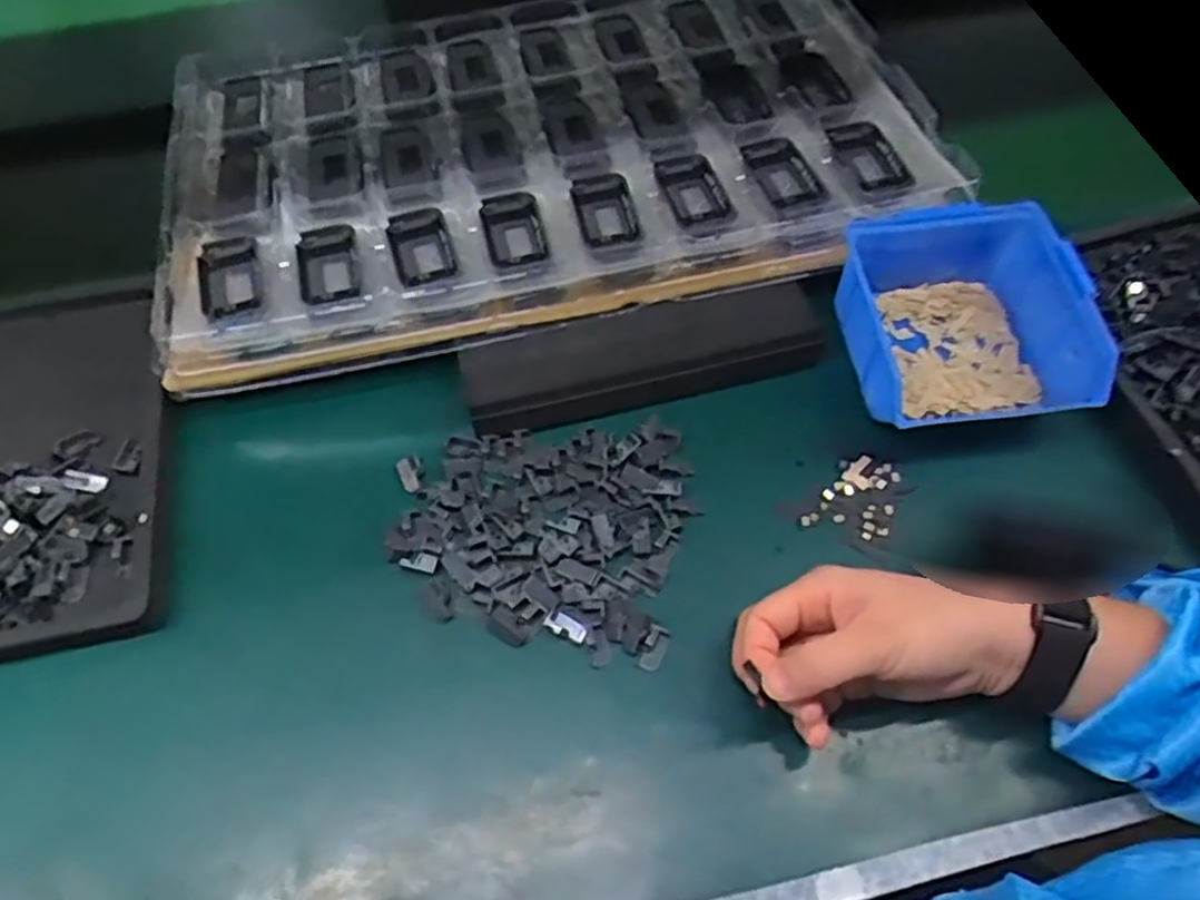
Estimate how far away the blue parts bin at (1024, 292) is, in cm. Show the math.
Endpoints: (836, 315), (1102, 315)
Actual size ≈ 15.9 cm
Size in pixels = 1102 - 836 = 266 px
Focal length ≈ 820 px
Depth = focal length × actual size / size in pixels = 820 × 15.9 / 266 = 49.0 cm
